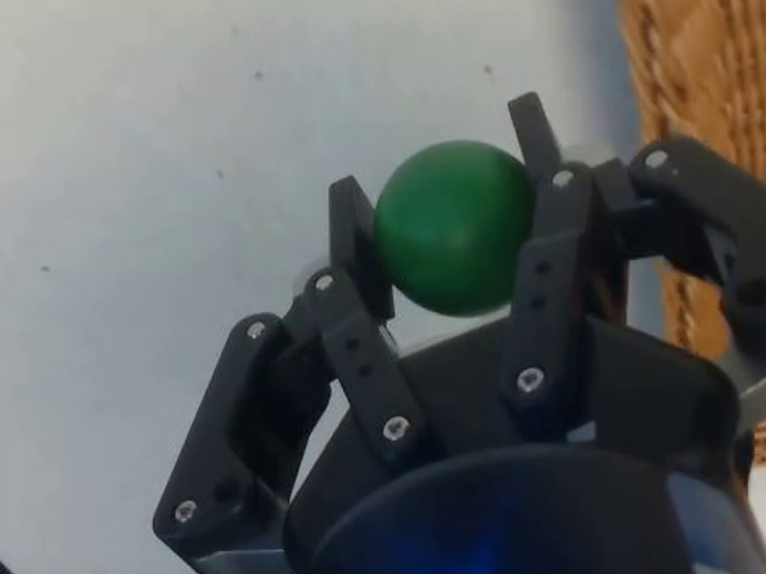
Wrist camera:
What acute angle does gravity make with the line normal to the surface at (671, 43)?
63°

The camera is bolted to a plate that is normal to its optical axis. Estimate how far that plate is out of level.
41°

